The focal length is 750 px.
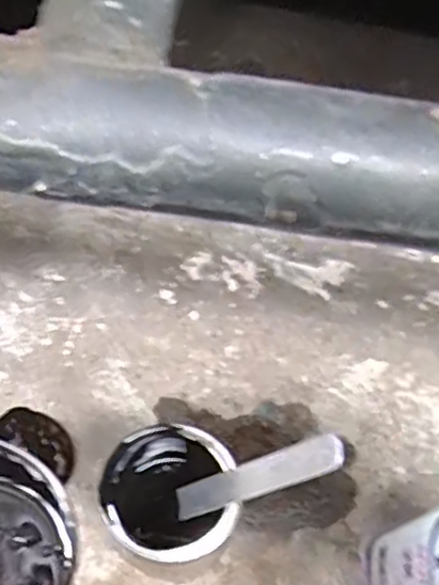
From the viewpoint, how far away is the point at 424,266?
0.75m

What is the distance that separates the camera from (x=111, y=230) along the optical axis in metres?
0.73

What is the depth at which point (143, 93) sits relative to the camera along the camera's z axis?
254mm

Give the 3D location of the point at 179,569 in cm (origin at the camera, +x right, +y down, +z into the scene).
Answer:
(-3.2, 22.7, 58.7)

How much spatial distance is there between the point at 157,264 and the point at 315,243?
0.16 m

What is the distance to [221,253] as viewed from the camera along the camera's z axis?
73.6 cm

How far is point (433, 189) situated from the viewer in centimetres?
25.5

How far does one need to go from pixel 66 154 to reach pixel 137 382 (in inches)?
17.27

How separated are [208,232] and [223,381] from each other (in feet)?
0.51

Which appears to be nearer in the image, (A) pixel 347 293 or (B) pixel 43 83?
(B) pixel 43 83

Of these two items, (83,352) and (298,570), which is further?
(83,352)

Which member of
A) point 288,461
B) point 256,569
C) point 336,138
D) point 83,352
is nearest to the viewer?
point 336,138

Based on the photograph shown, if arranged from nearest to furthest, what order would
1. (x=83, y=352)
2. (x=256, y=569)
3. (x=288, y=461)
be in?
1. (x=288, y=461)
2. (x=256, y=569)
3. (x=83, y=352)

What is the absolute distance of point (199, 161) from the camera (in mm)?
250

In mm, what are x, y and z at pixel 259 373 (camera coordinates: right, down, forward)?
(36, 75, 685)

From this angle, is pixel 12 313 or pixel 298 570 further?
pixel 12 313

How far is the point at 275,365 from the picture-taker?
0.69 m

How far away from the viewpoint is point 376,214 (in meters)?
0.26

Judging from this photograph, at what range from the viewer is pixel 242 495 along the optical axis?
0.50 meters

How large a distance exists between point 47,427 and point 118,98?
0.44 m

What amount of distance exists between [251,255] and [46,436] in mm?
265

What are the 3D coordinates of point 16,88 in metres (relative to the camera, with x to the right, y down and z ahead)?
(-0.066, -0.065, 0.250)
